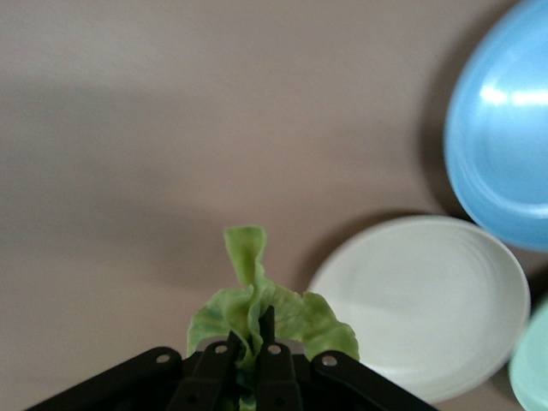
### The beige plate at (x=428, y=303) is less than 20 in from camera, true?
yes

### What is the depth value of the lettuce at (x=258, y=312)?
14 cm or so.

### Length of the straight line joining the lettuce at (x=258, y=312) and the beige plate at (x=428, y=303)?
23 cm

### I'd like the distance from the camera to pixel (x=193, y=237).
It's 30 cm away.

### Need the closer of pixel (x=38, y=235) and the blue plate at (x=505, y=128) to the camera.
The blue plate at (x=505, y=128) is nearer the lens.

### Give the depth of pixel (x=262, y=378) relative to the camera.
Its depth is about 10 cm.

